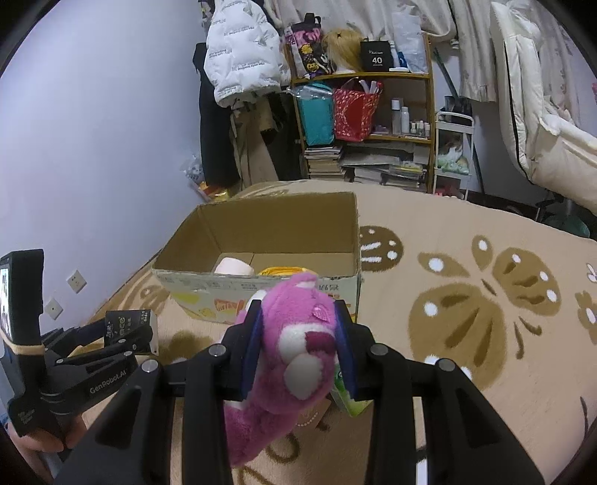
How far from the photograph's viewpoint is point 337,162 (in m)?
1.138

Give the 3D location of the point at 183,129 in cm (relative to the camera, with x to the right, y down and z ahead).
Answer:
(-65.6, -67.9, 107.8)

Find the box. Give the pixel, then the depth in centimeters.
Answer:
(261, 261), 38.2 centimeters

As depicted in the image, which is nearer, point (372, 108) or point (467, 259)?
point (467, 259)

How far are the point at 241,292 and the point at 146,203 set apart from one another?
3.714 ft

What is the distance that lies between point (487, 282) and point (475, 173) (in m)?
1.193

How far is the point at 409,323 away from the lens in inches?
9.96

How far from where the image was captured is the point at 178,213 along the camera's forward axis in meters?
1.222

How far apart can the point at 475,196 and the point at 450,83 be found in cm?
69.9

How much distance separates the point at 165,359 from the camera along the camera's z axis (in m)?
0.258

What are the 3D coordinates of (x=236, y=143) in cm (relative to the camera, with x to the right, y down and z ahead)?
(-32.3, -54.3, 108.2)

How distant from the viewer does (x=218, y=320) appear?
300 millimetres

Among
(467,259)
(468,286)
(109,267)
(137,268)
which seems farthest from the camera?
(137,268)

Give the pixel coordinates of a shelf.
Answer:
(373, 123)

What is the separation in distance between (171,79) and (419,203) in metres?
1.374

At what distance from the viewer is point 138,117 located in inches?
32.74

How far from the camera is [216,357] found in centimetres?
7.2

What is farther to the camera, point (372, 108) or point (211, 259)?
point (372, 108)

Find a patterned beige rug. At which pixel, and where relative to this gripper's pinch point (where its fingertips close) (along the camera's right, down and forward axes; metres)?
[466, 298], offset (0.234, 0.035, 0.124)

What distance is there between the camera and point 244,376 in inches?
2.72

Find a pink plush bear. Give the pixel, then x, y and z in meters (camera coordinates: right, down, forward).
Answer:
[295,347], at (-0.001, 0.044, 0.095)
